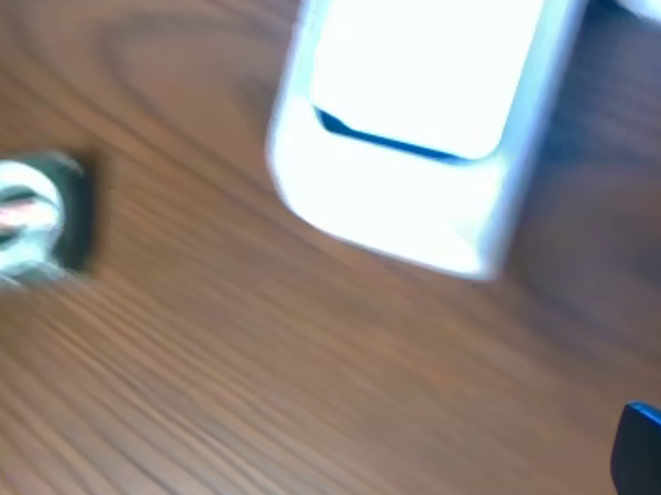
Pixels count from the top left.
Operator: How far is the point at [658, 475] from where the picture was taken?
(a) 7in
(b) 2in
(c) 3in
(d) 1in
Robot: (c) 3in
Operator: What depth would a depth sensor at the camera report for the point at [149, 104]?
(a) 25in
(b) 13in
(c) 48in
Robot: (b) 13in
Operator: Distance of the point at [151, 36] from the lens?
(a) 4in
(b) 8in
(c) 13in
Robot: (c) 13in
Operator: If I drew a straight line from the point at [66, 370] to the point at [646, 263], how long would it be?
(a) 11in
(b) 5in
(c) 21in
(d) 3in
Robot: (a) 11in
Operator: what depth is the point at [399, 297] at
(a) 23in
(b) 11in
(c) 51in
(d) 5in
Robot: (b) 11in
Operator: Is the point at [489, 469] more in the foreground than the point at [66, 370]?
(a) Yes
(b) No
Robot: (a) Yes
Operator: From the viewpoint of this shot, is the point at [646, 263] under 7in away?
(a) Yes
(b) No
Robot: (b) No
